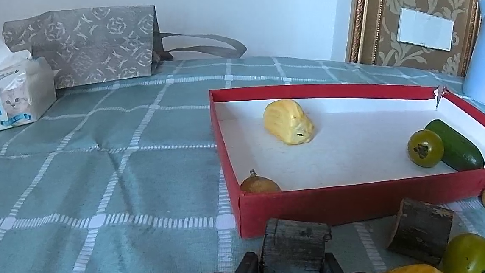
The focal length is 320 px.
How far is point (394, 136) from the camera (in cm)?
32.7
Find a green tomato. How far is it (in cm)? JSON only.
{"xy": [425, 148], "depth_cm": 26.2}
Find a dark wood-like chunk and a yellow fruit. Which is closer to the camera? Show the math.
Dark wood-like chunk: at (294, 252), depth ≈ 14.0 cm
Yellow fruit: at (288, 123), depth ≈ 27.8 cm
Depths: 14.0 < 27.8
Closer to the camera: dark wood-like chunk
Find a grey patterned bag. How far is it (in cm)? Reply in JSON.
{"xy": [88, 44], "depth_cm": 39.4}
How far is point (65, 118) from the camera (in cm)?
32.7
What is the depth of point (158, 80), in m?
0.440
